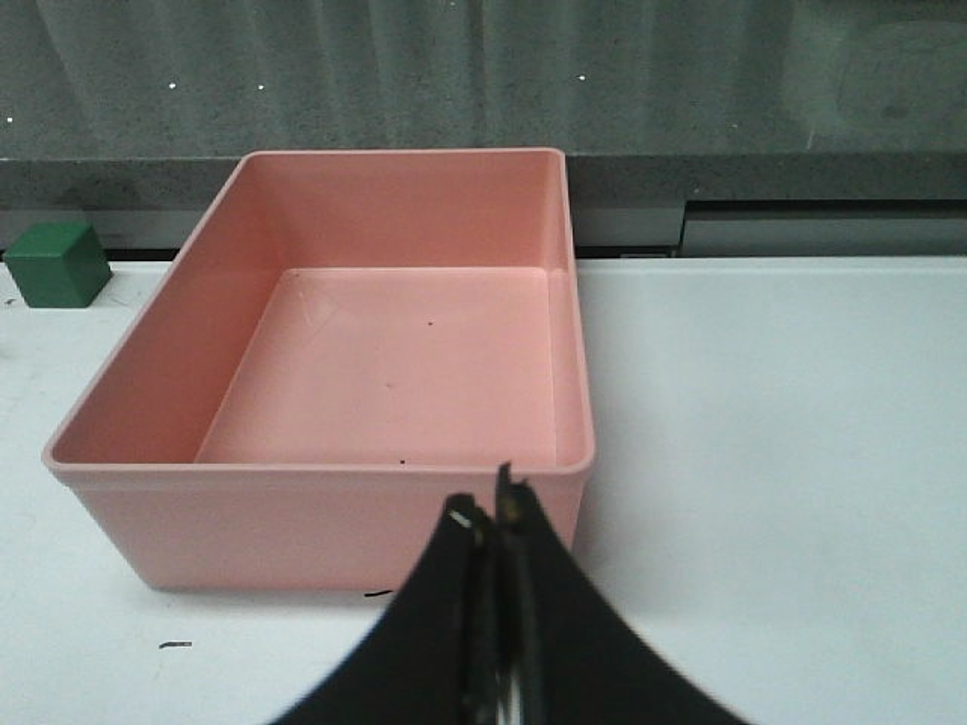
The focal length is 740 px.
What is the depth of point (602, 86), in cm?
66.7
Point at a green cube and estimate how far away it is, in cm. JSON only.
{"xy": [58, 268], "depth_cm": 56.3}
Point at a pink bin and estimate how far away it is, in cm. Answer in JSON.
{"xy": [357, 339], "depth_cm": 53.8}
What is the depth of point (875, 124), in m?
0.58
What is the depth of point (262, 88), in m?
0.69
